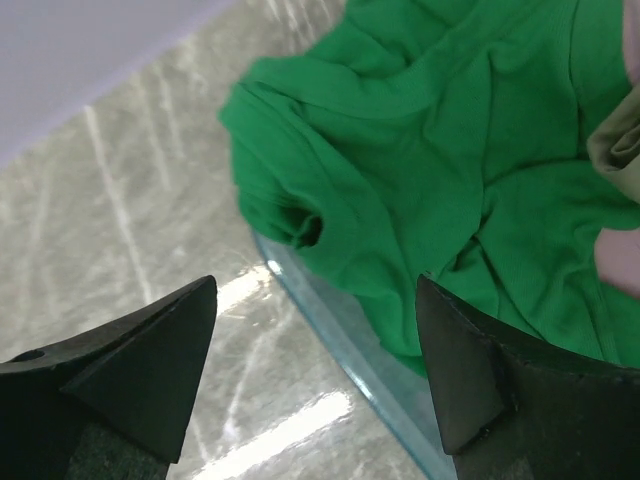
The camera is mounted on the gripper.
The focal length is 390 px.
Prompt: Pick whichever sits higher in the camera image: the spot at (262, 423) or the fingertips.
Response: the fingertips

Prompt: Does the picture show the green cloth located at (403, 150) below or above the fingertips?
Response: above

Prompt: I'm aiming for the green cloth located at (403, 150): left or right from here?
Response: right

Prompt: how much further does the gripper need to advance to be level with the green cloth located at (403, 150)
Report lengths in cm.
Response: approx. 10.3 centimeters

